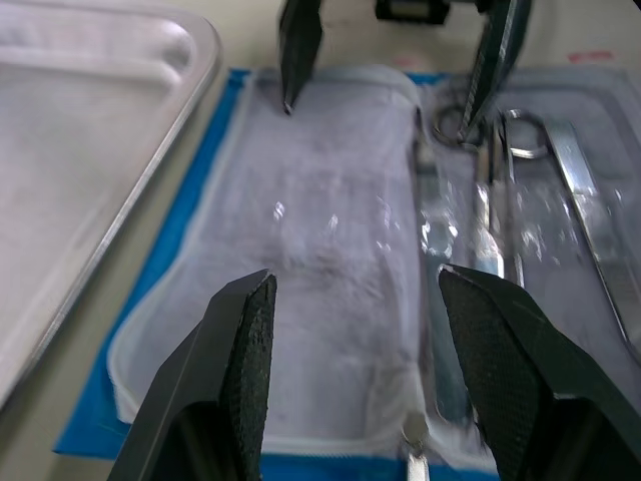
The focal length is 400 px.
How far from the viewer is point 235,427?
0.191ft

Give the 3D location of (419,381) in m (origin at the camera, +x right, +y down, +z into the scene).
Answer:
(0.026, 0.039, 0.109)

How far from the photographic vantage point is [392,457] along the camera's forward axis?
0.101m

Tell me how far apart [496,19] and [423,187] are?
0.072 m

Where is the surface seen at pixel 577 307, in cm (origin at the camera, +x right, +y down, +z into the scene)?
(7.6, 2.1, 11.9)

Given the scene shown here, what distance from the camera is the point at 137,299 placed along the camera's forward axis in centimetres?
13.7

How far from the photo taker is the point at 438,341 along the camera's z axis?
11.5 cm

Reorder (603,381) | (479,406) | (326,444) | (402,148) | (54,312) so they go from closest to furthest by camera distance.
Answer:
1. (603,381)
2. (479,406)
3. (326,444)
4. (54,312)
5. (402,148)

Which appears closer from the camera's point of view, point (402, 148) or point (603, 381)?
point (603, 381)

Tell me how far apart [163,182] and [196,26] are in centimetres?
9.3

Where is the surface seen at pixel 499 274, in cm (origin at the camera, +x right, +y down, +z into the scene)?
(5.7, 1.1, 12.8)

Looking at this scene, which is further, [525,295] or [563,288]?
[563,288]

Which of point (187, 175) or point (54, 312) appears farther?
point (187, 175)

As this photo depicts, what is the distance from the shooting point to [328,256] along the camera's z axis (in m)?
0.134

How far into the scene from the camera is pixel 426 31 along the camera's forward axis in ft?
0.722

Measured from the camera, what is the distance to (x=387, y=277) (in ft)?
0.419

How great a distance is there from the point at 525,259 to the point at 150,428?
0.118 meters

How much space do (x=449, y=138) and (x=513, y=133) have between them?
0.027 m

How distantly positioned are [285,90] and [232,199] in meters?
0.061

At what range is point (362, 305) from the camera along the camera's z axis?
123mm

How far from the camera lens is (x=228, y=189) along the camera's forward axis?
0.154 metres

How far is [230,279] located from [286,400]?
0.044m

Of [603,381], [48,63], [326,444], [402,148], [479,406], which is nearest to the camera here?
[603,381]
